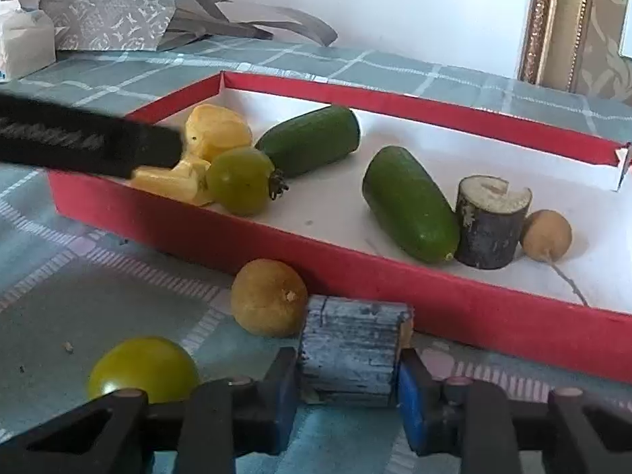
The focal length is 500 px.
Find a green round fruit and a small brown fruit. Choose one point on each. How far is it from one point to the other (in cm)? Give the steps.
Green round fruit: at (241, 180), depth ~ 24.3 cm
Small brown fruit: at (547, 234), depth ~ 23.0 cm
Offset across the image ~ 15.1 cm
Depth offset = 24.3 - 23.0 = 1.3 cm
Total distance = sqrt(offset across the image**2 + depth offset**2) = sqrt(15.1**2 + 1.3**2) = 15.2 cm
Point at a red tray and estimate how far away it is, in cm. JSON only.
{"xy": [497, 316], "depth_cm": 17.6}
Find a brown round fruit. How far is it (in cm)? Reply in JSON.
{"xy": [268, 306], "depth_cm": 18.0}
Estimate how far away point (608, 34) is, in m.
0.571
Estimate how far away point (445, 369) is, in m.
0.183
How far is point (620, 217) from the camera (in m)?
0.283
